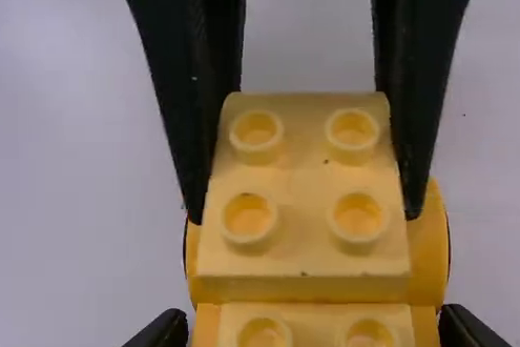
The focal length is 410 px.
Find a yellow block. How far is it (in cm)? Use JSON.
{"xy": [304, 220], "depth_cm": 6.6}
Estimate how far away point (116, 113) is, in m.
0.153
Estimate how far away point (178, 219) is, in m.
0.126
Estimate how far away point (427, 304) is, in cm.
8.2
